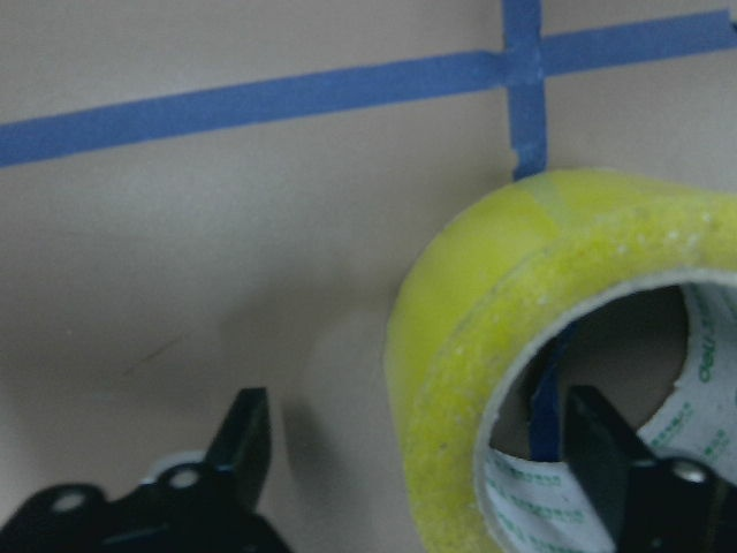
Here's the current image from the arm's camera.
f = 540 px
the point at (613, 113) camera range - 14 centimetres
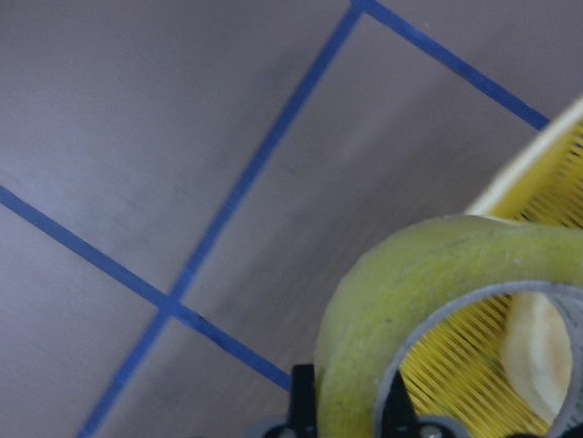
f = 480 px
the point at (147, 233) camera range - 32 centimetres
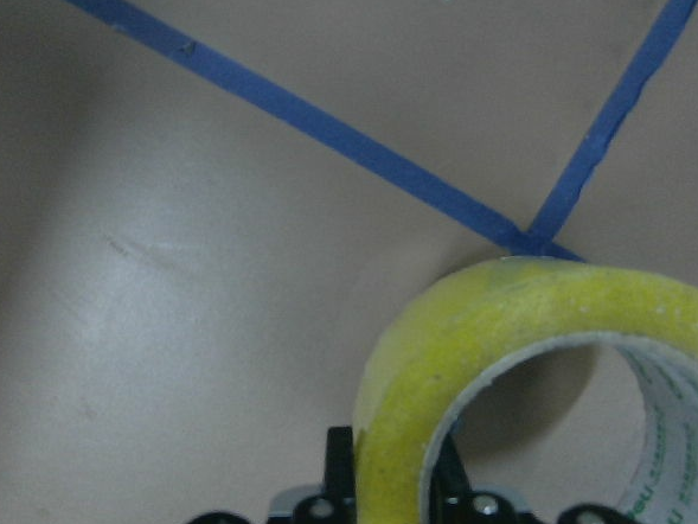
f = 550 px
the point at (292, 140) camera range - 19 centimetres
